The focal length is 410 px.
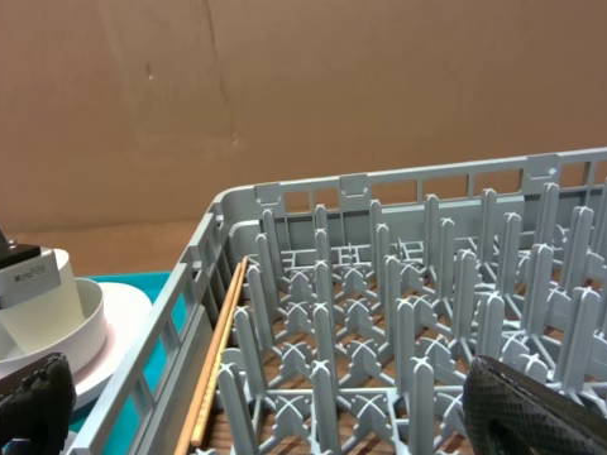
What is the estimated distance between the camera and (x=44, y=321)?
1.129ft

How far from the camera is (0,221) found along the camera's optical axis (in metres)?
0.685

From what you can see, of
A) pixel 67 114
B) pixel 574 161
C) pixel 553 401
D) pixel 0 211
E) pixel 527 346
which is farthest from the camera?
pixel 0 211

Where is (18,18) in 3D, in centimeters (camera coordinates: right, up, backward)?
(-40.0, 29.4, -53.6)

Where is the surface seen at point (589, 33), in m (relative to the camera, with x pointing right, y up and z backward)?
(0.345, 0.235, -0.524)

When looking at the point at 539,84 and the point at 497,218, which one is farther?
the point at 539,84

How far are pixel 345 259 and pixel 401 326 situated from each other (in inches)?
7.48

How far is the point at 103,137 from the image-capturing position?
1.986ft

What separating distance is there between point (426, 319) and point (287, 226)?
0.182 meters

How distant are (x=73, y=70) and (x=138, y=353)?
50.9cm

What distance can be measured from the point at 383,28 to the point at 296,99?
0.460ft

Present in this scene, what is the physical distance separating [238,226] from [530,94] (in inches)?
16.39

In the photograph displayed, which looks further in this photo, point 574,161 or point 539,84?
point 539,84

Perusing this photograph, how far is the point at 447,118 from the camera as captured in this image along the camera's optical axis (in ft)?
1.877

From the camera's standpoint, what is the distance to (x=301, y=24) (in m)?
0.528

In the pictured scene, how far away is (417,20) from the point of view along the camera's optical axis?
0.523 m

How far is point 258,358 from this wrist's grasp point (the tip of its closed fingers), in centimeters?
21.5

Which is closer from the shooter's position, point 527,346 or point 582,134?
point 527,346

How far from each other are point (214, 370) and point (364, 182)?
0.818ft

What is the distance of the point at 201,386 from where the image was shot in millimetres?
300

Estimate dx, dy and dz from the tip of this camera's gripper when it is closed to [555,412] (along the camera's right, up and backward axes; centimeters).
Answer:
(5.0, 0.4, 2.3)

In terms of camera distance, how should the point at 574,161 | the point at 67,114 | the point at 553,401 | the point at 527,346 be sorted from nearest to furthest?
1. the point at 553,401
2. the point at 527,346
3. the point at 574,161
4. the point at 67,114

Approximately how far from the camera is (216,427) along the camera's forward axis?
0.290 meters

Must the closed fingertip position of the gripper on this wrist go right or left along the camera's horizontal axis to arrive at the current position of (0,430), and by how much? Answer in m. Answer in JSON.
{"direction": "left", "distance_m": 0.044}

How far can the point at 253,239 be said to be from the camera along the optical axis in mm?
472

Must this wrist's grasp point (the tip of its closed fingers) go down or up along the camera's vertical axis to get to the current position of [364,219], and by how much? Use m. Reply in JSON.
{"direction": "up", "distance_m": 0.044}

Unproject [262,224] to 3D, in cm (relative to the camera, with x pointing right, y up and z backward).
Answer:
(-4.8, 0.4, -46.6)
